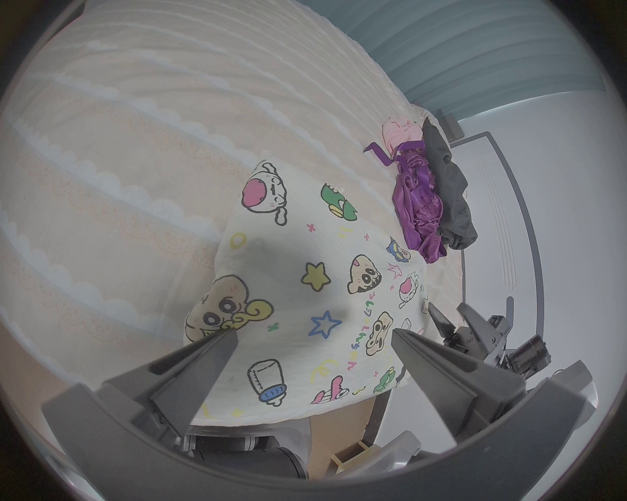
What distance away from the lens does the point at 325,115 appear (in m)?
0.22

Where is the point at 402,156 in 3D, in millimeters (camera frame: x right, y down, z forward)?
(207, -220, 335)

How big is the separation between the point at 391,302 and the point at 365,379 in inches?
3.51

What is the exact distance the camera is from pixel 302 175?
0.448 ft

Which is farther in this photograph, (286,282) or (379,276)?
(379,276)

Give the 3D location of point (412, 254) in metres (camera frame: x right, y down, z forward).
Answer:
(0.150, 0.006, 0.234)

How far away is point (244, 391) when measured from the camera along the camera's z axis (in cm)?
8.1

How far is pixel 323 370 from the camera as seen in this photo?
0.386 feet

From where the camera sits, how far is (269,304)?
9.9cm

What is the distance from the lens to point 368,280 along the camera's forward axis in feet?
0.53

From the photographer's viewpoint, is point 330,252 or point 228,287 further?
point 330,252

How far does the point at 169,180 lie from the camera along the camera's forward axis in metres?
0.10

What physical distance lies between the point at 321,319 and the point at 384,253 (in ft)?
0.38

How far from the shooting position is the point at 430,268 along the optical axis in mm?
397

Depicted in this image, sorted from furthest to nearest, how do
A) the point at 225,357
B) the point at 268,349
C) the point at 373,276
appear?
the point at 373,276 → the point at 268,349 → the point at 225,357

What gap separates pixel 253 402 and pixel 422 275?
265 millimetres

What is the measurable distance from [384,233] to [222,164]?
193 mm

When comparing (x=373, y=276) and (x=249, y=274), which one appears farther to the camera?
(x=373, y=276)

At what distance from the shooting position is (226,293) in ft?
0.28

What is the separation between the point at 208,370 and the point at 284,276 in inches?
2.66

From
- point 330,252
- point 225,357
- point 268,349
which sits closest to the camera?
point 225,357

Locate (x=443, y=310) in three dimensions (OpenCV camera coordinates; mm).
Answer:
(433, 198, 459)

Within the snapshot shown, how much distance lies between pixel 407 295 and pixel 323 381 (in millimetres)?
152
